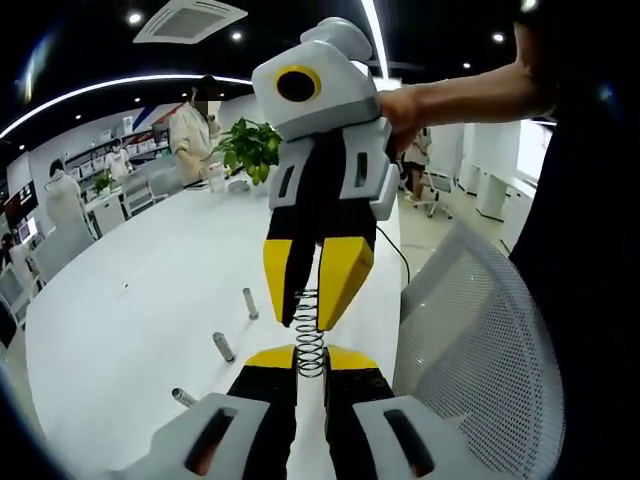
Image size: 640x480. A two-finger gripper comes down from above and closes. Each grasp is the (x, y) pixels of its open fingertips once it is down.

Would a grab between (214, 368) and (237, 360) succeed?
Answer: No

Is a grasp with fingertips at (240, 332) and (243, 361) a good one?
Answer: No

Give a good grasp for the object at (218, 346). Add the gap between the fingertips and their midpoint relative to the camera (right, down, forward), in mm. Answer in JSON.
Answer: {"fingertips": [[210, 352], [239, 345]], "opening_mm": 42, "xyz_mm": [-117, 130, 236]}

